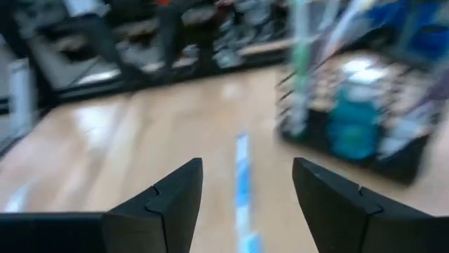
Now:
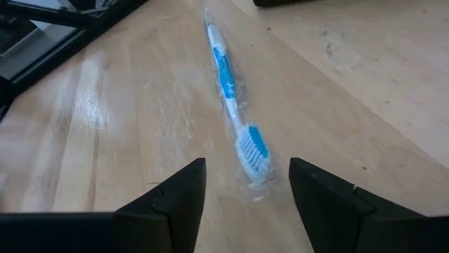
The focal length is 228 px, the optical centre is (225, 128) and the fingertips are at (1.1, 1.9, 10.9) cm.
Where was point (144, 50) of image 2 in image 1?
[185, 125]
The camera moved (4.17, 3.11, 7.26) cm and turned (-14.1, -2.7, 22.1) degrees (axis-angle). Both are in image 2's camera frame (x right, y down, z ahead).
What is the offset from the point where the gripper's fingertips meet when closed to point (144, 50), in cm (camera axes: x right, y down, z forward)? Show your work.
Match in image 1: (185, 125)
Lens distortion: small
Without the rotation = (185, 125) rotated by (14.1, 2.7, -22.1) degrees = (186, 83)
Disparity in x = 186 - 144 = 42 px
Pixels from centre = 186 - 225 = -39 px
Depth = (focal length × move right - pixels from centre × move ahead) / disparity = (228 × 4.17 - (-39) × 7.26) / 42 = (950.76 - (-283.14)) / 42 = 1233.9 / 42 = 29.4 cm
Right of the camera = (x - centre x) × depth / focal length = (144 - 225) × 29.4 / 228 = -10.4 cm
Down from the camera = (y - centre y) × depth / focal length = (50 - 128) × 29.4 / 228 = -10.1 cm
From the fingertips = (right, down, depth) - fingertips = (-10.4, -10.1, 29.4) - (1.1, 1.9, 10.9) = (-11.5, -12.0, 18.5) cm
Is that point where the fingertips would close? no
